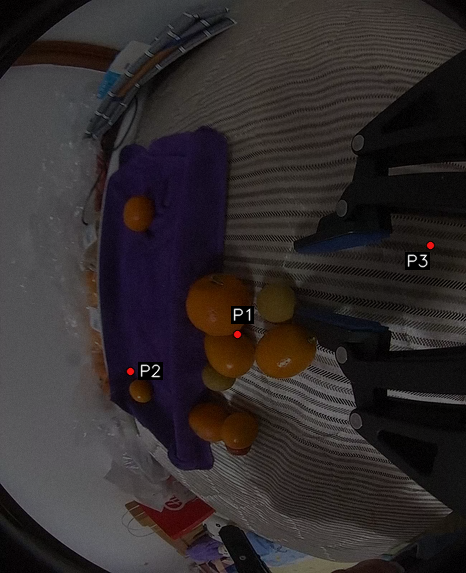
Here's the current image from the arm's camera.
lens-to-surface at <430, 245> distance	8 centimetres.
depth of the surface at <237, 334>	15 centimetres.
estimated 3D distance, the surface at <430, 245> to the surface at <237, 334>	13 centimetres.
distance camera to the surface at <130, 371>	30 centimetres.
